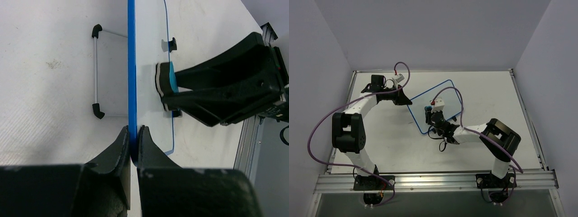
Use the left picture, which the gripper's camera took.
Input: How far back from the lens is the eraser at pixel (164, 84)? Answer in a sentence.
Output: Relative to the camera, the eraser at pixel (164, 84) sits at a depth of 21.7 cm.
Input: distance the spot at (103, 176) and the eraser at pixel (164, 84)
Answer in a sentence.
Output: In the real scene, the spot at (103, 176) and the eraser at pixel (164, 84) are separated by 18.3 cm, point to point.
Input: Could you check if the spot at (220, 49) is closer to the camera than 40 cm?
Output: No.
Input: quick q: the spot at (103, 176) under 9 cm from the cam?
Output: Yes.
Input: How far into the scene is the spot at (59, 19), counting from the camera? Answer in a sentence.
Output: Seen from the camera, the spot at (59, 19) lies at a depth of 27.6 cm.
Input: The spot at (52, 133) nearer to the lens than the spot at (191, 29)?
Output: Yes.
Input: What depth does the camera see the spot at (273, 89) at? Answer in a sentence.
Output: Relative to the camera, the spot at (273, 89) sits at a depth of 16.4 cm.
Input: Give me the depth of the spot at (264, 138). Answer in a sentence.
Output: Seen from the camera, the spot at (264, 138) lies at a depth of 53.2 cm.
